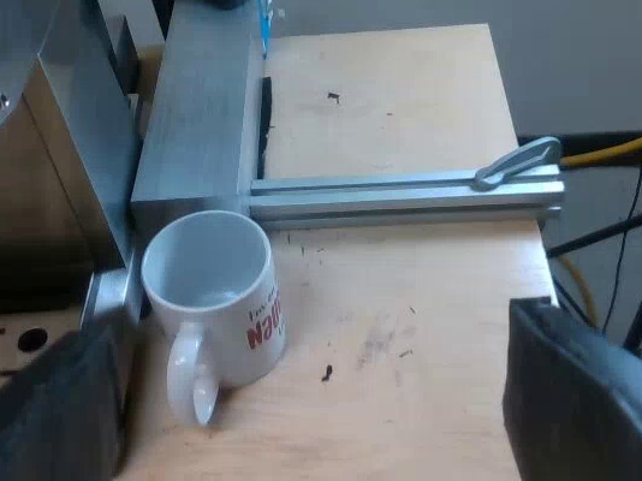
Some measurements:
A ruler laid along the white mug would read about 5 in.
